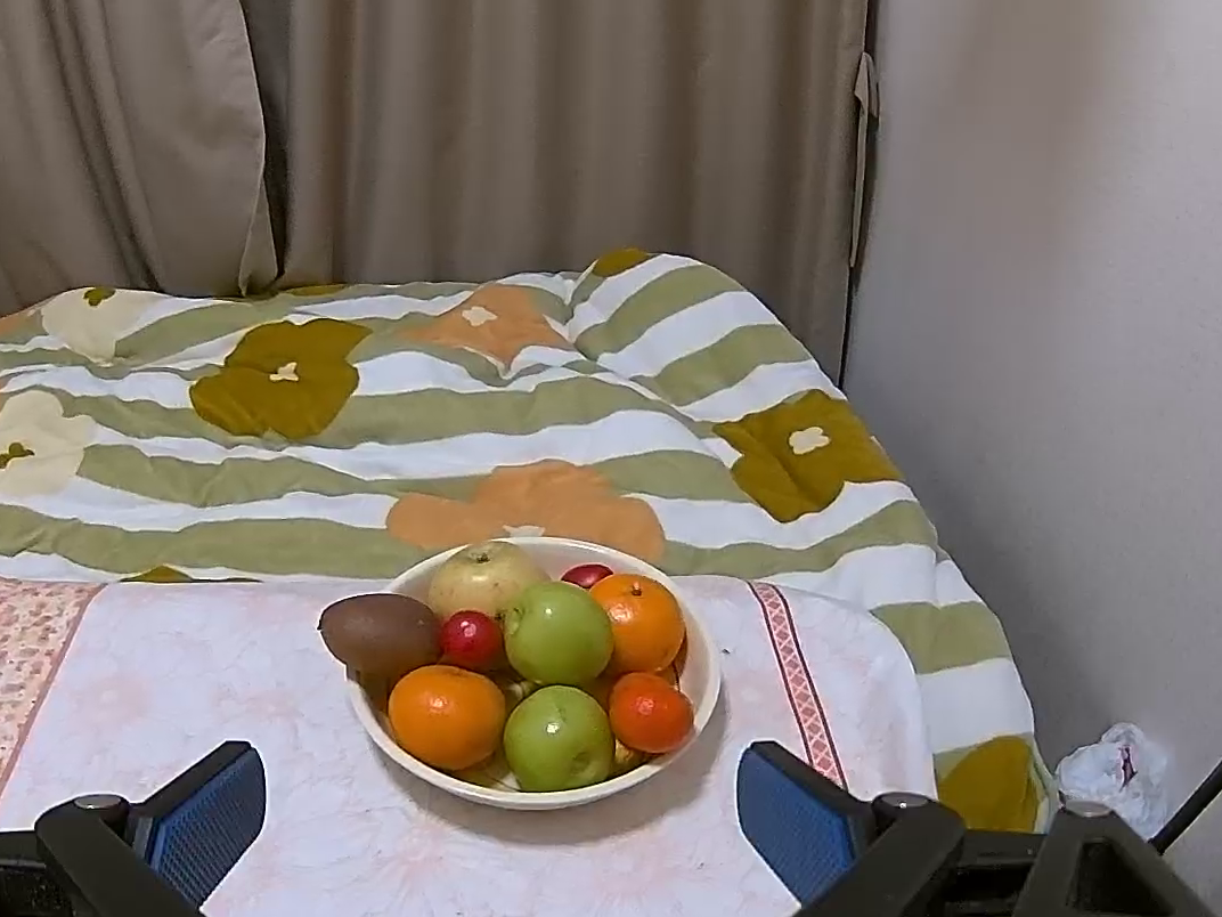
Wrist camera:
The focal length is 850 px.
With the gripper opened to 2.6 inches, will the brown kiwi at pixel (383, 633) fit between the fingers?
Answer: yes
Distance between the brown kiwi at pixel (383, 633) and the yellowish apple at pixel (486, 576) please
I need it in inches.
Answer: I get 2.5 inches.
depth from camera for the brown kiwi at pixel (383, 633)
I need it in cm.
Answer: Its depth is about 42.5 centimeters.
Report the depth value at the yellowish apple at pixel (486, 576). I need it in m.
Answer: I'd say 0.452 meters.
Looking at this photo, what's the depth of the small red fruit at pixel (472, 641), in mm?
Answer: It's roughly 421 millimeters from the lens.
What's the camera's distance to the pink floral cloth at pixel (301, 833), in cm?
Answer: I'd estimate 40.0 centimeters.
